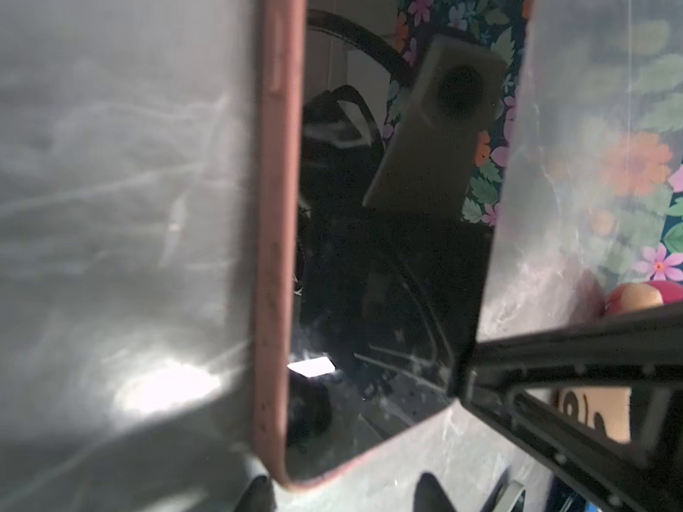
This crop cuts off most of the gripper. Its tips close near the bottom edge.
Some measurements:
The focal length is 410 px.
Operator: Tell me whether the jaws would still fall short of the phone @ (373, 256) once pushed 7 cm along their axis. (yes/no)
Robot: No.
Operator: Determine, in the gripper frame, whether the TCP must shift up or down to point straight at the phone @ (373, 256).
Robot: Up.
